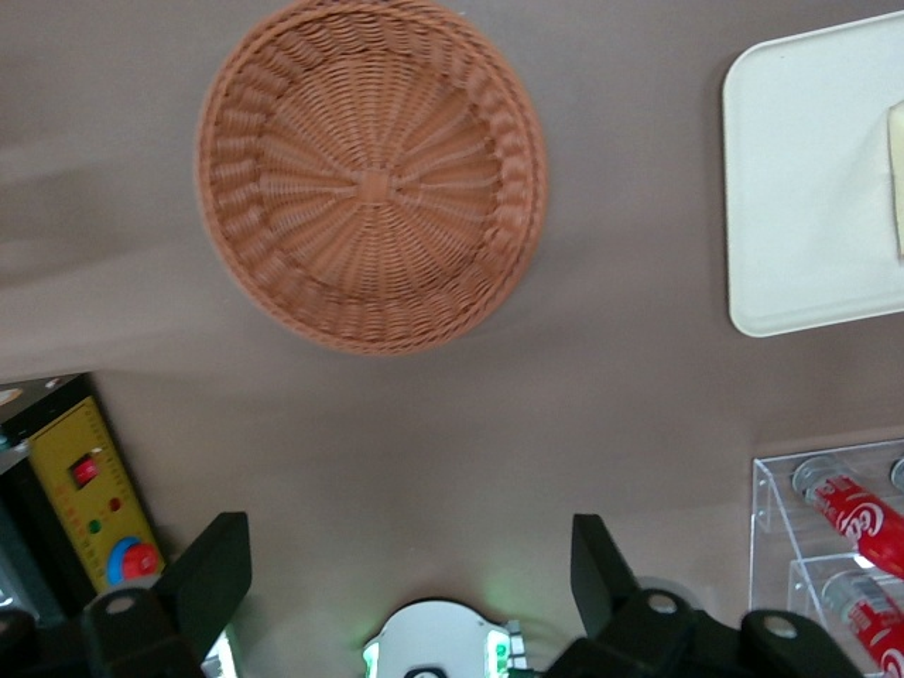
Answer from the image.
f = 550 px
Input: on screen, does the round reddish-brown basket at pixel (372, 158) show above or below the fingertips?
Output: above
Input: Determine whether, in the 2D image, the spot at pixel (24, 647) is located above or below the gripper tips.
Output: below
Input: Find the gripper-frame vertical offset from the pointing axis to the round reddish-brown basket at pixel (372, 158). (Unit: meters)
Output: 0.162 m up
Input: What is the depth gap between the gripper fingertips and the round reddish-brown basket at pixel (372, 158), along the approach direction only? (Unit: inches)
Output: roughly 13.9 in
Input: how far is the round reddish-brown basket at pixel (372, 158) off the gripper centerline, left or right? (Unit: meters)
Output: 0.060 m to the left
